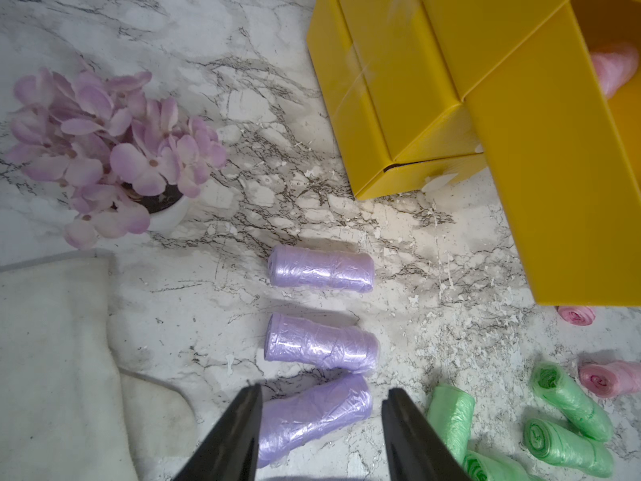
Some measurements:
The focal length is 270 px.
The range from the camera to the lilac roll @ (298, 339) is 22 cm.
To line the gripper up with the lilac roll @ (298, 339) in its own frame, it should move 2 cm left and 8 cm down.
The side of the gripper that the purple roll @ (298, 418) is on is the left.
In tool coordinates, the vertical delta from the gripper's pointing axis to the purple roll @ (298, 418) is 12 cm down.
